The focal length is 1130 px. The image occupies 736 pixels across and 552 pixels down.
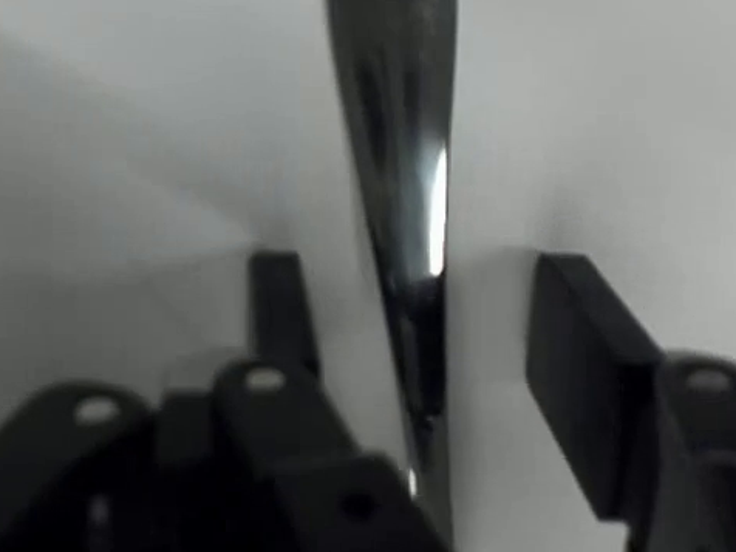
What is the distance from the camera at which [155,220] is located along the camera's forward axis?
16.7 centimetres

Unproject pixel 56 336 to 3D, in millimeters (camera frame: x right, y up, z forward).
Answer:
(-47, -9, 168)

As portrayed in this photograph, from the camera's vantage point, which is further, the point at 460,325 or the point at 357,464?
the point at 460,325

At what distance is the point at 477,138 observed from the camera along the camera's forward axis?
17.3 centimetres

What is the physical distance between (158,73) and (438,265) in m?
0.052

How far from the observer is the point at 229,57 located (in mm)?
163

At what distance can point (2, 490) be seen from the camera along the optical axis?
104 millimetres

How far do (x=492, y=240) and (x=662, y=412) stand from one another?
5.5 cm

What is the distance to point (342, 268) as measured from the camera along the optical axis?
0.174m

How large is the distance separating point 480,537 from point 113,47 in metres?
0.097

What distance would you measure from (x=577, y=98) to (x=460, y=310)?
0.037m

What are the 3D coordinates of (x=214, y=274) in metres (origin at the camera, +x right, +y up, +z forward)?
(-0.023, 0.000, 0.171)

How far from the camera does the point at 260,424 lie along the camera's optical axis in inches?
4.67

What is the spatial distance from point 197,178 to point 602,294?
5.9cm

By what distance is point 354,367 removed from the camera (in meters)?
0.179

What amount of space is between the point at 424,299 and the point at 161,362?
0.136ft

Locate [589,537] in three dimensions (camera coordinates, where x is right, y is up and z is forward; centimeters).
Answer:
(3.5, -4.2, 19.4)

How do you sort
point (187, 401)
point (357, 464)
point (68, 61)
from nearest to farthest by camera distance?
point (357, 464) < point (187, 401) < point (68, 61)

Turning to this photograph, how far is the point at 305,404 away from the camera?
12.3cm

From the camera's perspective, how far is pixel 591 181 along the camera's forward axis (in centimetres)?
17.8

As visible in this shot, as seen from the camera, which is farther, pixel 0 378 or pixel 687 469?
pixel 0 378

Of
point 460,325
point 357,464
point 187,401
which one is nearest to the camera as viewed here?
point 357,464

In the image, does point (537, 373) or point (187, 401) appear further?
point (537, 373)
